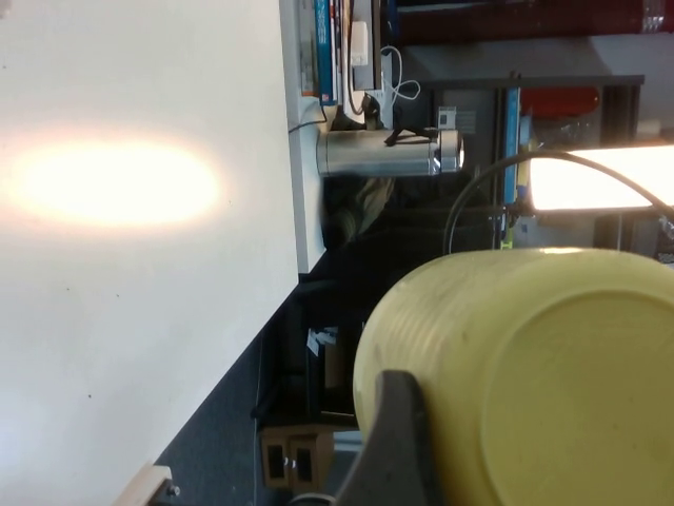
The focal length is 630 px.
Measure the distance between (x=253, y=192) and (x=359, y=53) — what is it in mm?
393

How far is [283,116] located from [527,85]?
1.83 meters

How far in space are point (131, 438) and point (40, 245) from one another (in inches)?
6.58

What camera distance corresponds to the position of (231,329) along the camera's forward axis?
67.2 centimetres

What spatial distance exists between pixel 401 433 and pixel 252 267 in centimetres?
66.2

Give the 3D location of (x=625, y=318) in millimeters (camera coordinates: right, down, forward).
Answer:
(48, 9, 105)

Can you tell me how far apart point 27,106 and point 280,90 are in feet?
1.68

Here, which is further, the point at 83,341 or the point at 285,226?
the point at 285,226

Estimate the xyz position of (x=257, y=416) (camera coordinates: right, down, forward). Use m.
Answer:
(-0.405, 0.825, 3.377)

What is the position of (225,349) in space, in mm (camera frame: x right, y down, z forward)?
(-112, 91, 658)

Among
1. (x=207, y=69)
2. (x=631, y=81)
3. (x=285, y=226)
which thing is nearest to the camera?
(x=207, y=69)

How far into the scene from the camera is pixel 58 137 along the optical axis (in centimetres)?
39.9

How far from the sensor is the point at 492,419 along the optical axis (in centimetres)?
9.9

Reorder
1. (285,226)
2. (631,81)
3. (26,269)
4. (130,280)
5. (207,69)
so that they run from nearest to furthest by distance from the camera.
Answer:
(26,269), (130,280), (207,69), (285,226), (631,81)

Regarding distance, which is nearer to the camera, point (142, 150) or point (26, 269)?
point (26, 269)

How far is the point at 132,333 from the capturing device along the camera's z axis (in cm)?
47.8

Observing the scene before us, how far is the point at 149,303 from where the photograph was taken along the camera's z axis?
1.653ft

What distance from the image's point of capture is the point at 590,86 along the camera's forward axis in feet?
8.07

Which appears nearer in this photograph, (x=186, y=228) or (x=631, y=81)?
(x=186, y=228)

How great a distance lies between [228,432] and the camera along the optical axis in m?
2.90

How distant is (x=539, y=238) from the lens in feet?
8.88

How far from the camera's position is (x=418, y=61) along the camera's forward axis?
2.75 m

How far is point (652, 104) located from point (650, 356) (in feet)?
9.51
